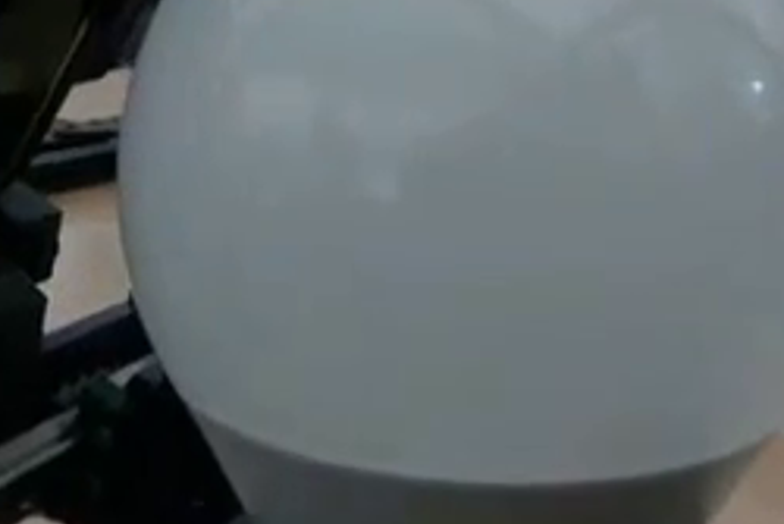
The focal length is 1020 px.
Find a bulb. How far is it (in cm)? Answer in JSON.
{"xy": [503, 123], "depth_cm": 6.0}
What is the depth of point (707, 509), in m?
0.072
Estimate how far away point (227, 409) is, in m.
0.069
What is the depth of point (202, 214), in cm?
6.6
